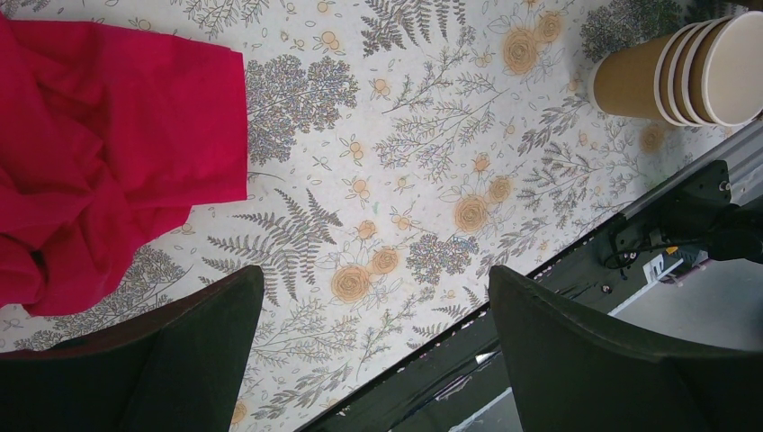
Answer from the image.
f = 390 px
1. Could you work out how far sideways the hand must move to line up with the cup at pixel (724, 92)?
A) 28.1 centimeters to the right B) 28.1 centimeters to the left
A)
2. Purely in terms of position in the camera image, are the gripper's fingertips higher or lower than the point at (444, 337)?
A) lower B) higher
B)
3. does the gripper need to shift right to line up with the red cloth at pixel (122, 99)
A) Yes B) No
B)
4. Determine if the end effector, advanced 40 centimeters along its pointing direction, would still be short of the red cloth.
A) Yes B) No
B)
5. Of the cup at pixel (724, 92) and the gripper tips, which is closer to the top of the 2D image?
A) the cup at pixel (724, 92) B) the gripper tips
A)
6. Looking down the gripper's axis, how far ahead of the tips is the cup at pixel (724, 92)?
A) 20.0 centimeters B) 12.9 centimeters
A)
